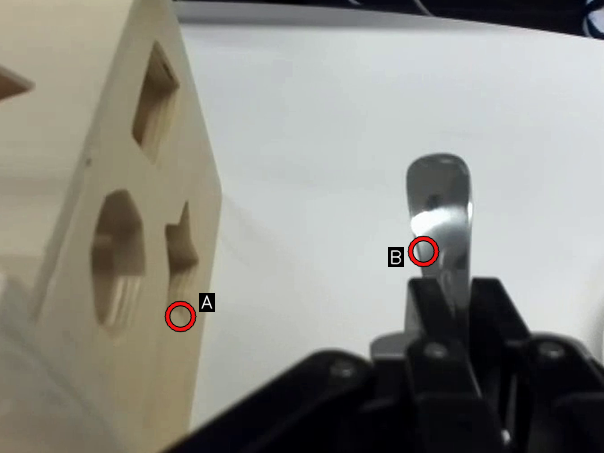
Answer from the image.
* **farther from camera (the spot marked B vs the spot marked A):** the spot marked A
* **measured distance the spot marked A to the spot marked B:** 105 millimeters
